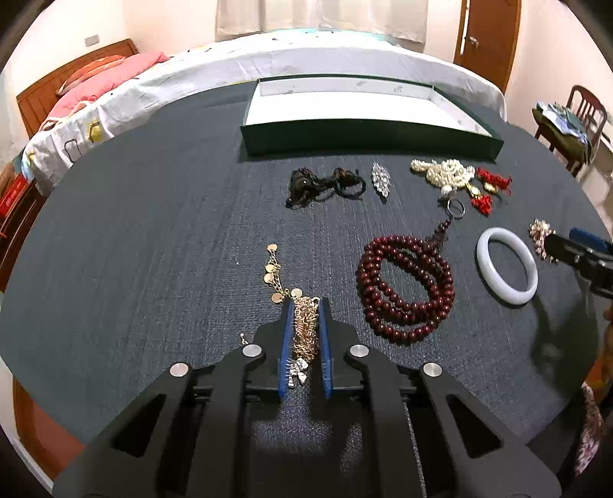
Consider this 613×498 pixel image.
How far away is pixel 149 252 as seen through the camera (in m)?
0.16

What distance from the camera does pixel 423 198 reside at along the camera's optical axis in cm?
18.4

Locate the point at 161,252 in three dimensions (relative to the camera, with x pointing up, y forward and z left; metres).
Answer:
(-0.003, 0.155, 0.110)

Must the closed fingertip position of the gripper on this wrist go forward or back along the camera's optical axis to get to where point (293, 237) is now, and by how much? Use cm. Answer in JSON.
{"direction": "forward", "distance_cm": 3.0}

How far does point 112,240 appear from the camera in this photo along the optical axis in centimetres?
16.4

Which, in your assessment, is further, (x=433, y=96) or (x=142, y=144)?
(x=433, y=96)

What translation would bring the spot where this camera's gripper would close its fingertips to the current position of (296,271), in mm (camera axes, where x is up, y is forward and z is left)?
(20, 15, 6)

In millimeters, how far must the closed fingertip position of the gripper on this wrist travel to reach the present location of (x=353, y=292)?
29

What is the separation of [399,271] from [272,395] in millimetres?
111

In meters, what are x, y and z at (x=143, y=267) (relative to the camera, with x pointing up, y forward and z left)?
(-0.015, 0.147, 0.124)

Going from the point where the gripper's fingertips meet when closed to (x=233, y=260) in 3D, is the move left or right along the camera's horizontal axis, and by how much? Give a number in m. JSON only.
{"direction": "left", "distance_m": 0.048}

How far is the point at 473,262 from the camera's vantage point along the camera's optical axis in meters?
0.14

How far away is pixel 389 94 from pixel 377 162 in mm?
251

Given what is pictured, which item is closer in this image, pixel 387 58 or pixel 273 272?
pixel 273 272

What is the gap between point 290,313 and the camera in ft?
0.34

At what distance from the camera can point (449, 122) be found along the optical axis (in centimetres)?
29.2

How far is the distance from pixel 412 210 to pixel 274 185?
115mm

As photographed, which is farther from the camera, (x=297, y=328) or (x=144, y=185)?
(x=144, y=185)

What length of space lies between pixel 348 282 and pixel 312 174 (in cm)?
10.2

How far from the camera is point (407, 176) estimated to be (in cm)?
20.1

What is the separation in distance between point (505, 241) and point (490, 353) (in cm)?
10.5

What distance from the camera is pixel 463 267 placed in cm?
14.3

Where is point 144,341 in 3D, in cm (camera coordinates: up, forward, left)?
(-6.0, 11.5, 10.3)

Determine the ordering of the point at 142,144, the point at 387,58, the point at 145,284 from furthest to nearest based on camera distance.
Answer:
1. the point at 387,58
2. the point at 142,144
3. the point at 145,284

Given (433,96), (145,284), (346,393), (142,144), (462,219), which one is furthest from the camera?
(433,96)

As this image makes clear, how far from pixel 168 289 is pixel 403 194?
0.20 metres

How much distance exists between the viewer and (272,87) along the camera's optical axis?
0.33m
